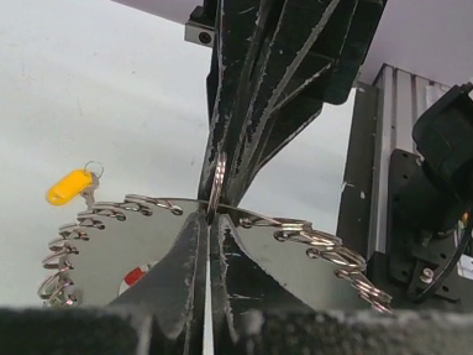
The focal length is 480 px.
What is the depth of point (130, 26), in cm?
69.0
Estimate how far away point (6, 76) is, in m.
0.56
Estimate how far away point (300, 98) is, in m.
0.20
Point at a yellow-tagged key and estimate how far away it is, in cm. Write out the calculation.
Location: (77, 179)
Edge pixels: (48, 202), (89, 172)
Size in the image = √((89 - 48)² + (202 - 172)²) = 51 px
Real size ≈ 4.9 cm
Depth = focal length · real size / size in the image = 480 · 4.9 / 51 = 46.1 cm
